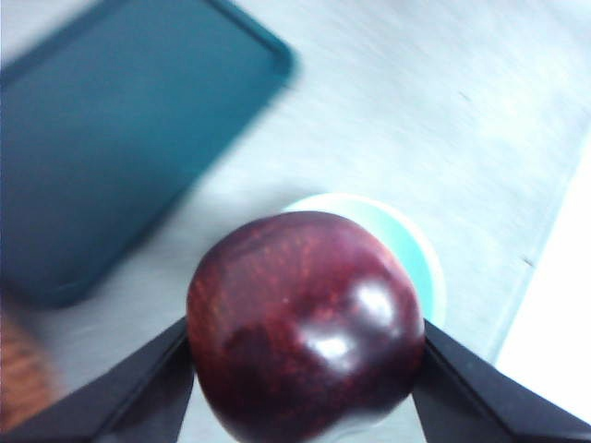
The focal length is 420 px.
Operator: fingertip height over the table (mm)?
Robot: roughly 172 millimetres
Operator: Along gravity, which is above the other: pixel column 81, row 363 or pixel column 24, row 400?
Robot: pixel column 24, row 400
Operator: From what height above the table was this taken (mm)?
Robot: roughly 295 millimetres
